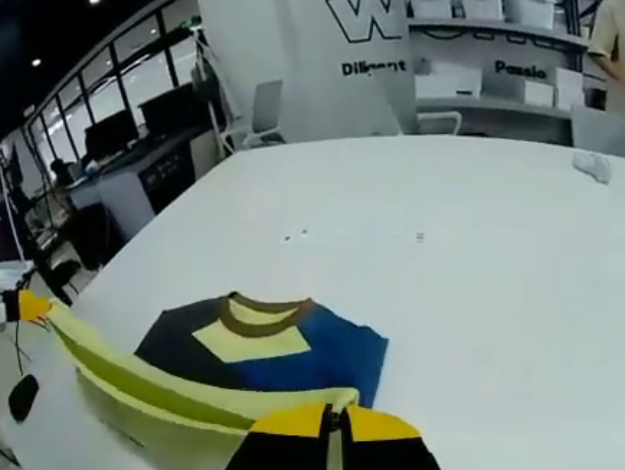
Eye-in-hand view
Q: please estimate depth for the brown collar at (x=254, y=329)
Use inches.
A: 14.4 in
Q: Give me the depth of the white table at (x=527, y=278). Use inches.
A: 13.3 in
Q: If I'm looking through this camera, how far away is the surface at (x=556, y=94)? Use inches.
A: 56.0 in
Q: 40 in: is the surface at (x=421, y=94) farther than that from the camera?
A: yep
